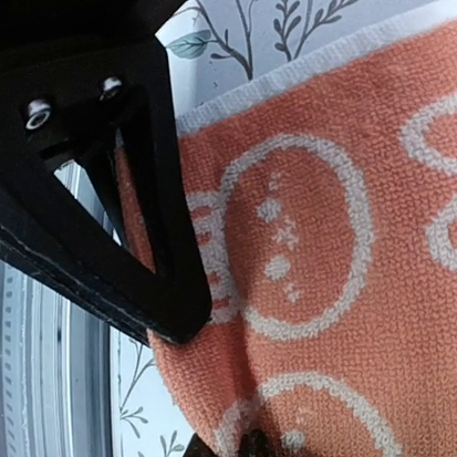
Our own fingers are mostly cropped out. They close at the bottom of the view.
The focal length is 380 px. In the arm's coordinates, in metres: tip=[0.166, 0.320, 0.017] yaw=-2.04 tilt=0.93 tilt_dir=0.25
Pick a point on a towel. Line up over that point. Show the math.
Towel: pixel (380, 188)
Going straight down, the gripper lands at: (228, 445)
Gap right in the image ≈ 0.044 m
Gap up in the image ≈ 0.061 m
Image right, in the arm's axes = (cos(yaw), sin(yaw)) = (cos(-2.04), sin(-2.04)) = (-0.452, -0.892)
Image up, in the arm's axes = (-sin(yaw), cos(yaw)) = (0.892, -0.452)
Move = gap right × image right + gap up × image up = 0.044 × (-0.452, -0.892) + 0.061 × (0.892, -0.452) = (0.035, -0.067) m
Goal = tip + move = (0.166, 0.320) + (0.035, -0.067) = (0.201, 0.253) m
Distance to move = √(0.035² + (-0.067)²) = 0.076 m
Lined up already (within 0.02 m)? 0.076 ≥ 0.02, so no
